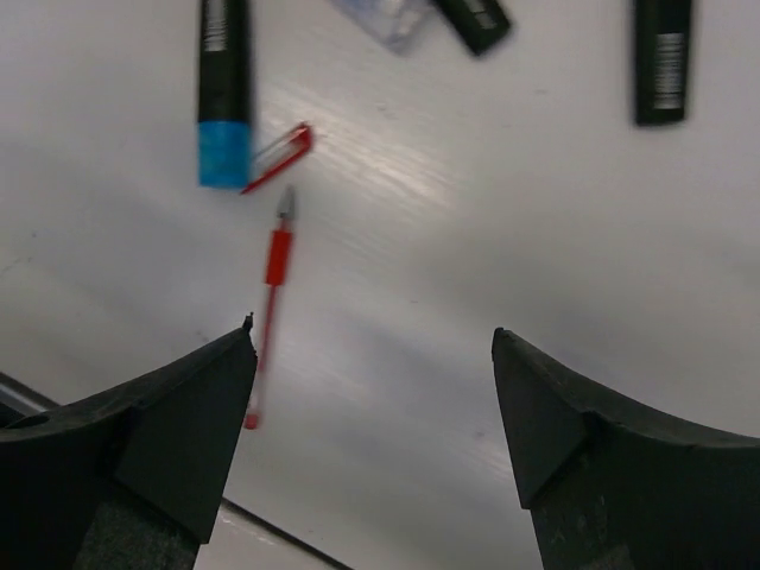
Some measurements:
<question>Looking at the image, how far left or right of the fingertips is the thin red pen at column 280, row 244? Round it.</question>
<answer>Roughly 5 cm to the left for the thin red pen at column 280, row 244.</answer>
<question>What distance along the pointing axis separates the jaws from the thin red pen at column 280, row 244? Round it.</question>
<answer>Still 9 cm.</answer>
